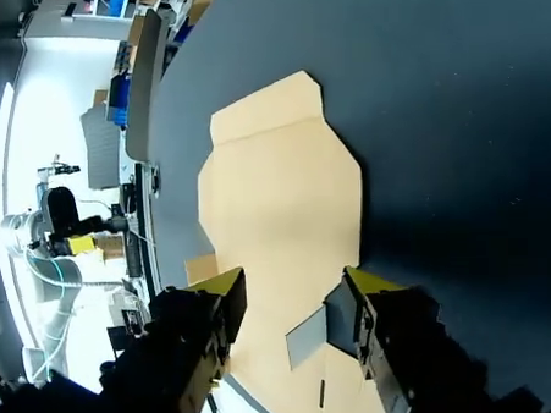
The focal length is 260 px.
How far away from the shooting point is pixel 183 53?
18.26 inches

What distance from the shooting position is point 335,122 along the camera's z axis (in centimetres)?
16.6

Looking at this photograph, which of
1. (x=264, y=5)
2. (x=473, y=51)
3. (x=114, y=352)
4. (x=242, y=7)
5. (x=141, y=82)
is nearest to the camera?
(x=473, y=51)

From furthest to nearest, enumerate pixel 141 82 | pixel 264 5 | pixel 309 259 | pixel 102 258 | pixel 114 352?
pixel 114 352 > pixel 102 258 > pixel 141 82 > pixel 264 5 > pixel 309 259

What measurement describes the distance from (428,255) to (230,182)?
22.4 centimetres

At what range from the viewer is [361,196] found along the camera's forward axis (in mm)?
153

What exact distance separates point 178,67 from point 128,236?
1.124 meters

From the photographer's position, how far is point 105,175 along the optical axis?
2.536 meters

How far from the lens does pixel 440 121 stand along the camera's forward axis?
0.356 feet

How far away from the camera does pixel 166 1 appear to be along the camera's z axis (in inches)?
93.19

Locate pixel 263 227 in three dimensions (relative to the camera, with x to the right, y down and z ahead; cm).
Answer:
(-1.2, 2.0, 24.3)

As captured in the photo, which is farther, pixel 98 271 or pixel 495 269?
pixel 98 271

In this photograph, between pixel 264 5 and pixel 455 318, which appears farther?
pixel 264 5

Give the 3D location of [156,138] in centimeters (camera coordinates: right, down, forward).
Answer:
(-33.3, -18.0, 64.6)

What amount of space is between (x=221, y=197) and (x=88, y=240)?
200 mm

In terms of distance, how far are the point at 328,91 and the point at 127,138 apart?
170.3cm

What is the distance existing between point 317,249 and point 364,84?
12.1 centimetres

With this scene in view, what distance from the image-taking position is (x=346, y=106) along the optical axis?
15.7 centimetres

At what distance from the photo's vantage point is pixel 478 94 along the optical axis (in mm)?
88

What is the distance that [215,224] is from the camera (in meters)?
0.333

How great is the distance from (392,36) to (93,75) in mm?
3740

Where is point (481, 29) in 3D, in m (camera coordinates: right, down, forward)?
(0.106, -0.089, 0.076)

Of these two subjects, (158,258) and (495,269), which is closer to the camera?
(495,269)
